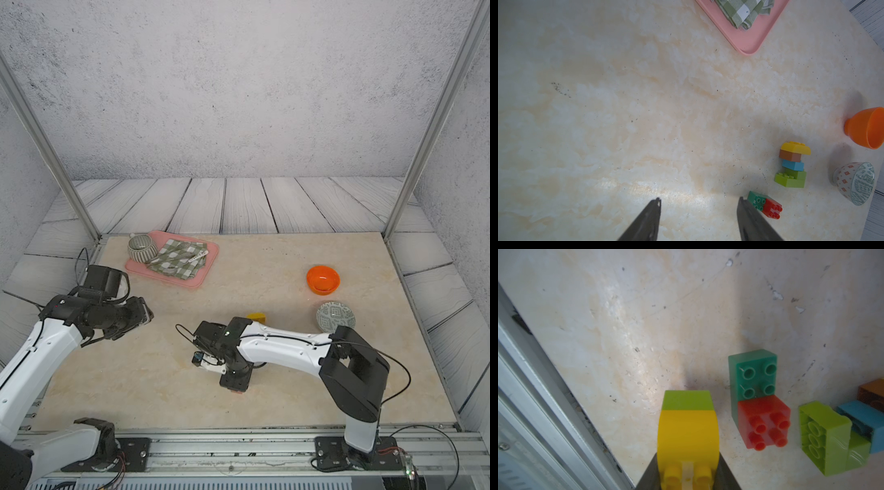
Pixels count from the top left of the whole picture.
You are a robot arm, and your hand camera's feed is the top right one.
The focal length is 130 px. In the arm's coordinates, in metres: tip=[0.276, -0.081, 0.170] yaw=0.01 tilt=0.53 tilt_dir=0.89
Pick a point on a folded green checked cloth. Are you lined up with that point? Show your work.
Folded green checked cloth: pixel (742, 12)
Going straight down, the gripper lands at: (665, 151)
Offset right in the image ~ 0.139 m
Offset up in the image ~ 0.238 m
Image right, in the arm's axes = (cos(yaw), sin(yaw)) = (cos(0.01), sin(0.01)) = (1.000, 0.010)
Image up, in the arm's axes = (-sin(yaw), cos(yaw)) = (-0.010, 1.000)
Move = offset right * image right + offset up * image up = 0.139 * (1.000, 0.010) + 0.238 * (-0.010, 1.000) = (0.137, 0.239) m
Target = tip + move = (0.276, -0.081) + (0.137, 0.239) = (0.413, 0.158) m
Length of the move = sqrt(0.137**2 + 0.239**2) = 0.275 m
Lined up (within 0.02 m)? 0.275 >= 0.02, so no
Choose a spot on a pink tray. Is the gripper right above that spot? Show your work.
Pink tray: pixel (748, 41)
Going straight down, the gripper lands at: (665, 151)
Offset right in the image ~ 0.166 m
Offset up in the image ~ 0.199 m
Image right, in the arm's axes = (cos(yaw), sin(yaw)) = (cos(0.01), sin(0.01)) = (1.000, 0.010)
Image up, in the arm's axes = (-sin(yaw), cos(yaw)) = (-0.010, 1.000)
Move = offset right * image right + offset up * image up = 0.166 * (1.000, 0.010) + 0.199 * (-0.010, 1.000) = (0.164, 0.201) m
Target = tip + move = (0.276, -0.081) + (0.164, 0.201) = (0.440, 0.120) m
Length of the move = sqrt(0.164**2 + 0.201**2) = 0.259 m
Lined up (within 0.02 m)? 0.259 >= 0.02, so no
